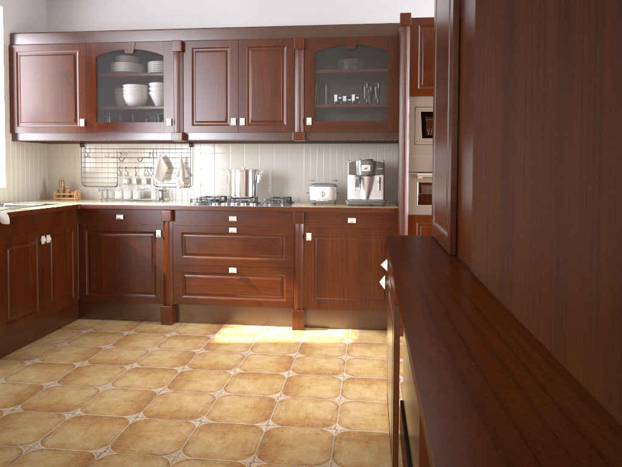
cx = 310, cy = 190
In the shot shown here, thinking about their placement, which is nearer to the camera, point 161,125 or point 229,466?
point 229,466

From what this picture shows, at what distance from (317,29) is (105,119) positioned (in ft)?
5.31

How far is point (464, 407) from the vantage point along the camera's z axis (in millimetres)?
578

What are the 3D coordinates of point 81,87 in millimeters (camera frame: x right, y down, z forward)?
(-1629, -732, 3814)

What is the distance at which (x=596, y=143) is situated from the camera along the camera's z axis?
4.36ft

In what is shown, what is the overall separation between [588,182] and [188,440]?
1.71 metres

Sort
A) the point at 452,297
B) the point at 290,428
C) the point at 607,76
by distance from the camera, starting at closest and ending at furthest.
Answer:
the point at 452,297, the point at 607,76, the point at 290,428

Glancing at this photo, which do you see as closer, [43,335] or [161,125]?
[43,335]

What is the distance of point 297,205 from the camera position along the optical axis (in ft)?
12.1

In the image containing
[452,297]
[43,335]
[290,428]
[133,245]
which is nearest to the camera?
[452,297]

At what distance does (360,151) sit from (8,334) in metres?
2.58

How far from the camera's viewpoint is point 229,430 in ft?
7.11

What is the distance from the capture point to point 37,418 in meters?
2.27

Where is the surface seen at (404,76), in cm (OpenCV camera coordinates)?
(59, -72, 337)

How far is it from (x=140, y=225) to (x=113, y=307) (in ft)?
2.00

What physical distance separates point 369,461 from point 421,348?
4.59 feet

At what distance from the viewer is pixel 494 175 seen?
1.36 metres

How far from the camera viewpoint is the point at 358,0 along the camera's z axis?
4.03 m

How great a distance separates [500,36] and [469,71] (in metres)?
0.12

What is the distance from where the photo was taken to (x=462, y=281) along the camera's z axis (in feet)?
4.06

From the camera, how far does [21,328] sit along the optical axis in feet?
10.4

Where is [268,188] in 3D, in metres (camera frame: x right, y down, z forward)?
(-0.33, -0.01, 4.15)

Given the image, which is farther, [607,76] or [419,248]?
[419,248]
